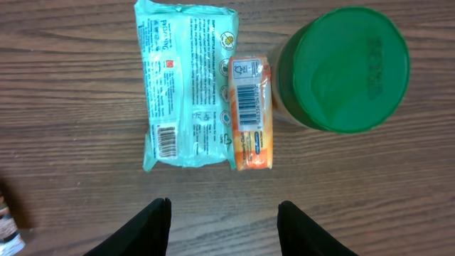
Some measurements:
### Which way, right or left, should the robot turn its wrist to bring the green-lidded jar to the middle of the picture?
Right.

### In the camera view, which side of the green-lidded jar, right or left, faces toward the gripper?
Left.

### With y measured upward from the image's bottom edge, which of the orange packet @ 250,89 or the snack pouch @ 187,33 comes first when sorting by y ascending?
The orange packet.

